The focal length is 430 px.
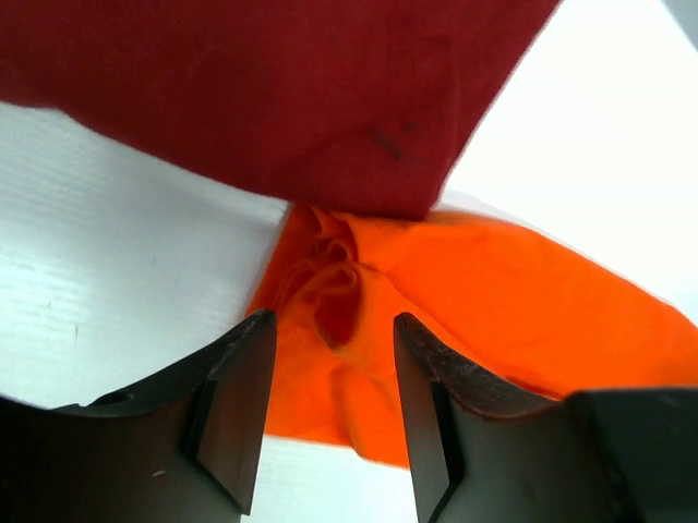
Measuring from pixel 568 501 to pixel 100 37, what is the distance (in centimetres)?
15.8

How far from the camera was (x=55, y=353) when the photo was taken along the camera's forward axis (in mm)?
172

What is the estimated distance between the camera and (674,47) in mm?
267

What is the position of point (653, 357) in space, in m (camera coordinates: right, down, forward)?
(0.252, 0.075, 0.352)

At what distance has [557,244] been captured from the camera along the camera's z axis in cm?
26.1

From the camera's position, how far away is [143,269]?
0.577ft

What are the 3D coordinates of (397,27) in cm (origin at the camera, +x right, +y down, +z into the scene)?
(1.8, -9.5, 16.7)

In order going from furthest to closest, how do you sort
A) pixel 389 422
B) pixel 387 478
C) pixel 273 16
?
pixel 387 478
pixel 389 422
pixel 273 16

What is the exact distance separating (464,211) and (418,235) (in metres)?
0.046

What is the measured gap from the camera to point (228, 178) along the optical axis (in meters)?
0.166

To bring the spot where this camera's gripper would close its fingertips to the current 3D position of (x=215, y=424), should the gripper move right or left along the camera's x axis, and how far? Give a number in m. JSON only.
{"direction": "left", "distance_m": 0.022}

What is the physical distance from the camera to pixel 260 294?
0.195 m

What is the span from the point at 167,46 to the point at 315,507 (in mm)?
252

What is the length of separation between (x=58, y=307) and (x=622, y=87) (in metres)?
0.322

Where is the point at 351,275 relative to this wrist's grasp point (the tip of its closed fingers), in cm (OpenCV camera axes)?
(0.6, -1.3, 3.1)

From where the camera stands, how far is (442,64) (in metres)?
0.186

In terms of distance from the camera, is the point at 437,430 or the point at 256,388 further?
the point at 256,388

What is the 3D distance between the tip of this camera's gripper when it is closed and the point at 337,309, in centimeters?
3.6

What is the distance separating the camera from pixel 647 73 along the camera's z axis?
26.4 centimetres

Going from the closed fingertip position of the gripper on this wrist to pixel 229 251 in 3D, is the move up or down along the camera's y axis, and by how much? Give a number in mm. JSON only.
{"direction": "up", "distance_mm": 23}

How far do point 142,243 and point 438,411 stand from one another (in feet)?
0.469

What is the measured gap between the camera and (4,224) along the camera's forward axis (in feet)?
0.498

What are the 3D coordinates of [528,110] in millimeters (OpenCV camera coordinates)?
(97, -87, 234)

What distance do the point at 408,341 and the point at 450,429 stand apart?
4.6 centimetres

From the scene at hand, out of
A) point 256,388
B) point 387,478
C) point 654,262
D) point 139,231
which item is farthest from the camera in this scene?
point 654,262

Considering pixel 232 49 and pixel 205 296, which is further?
pixel 205 296
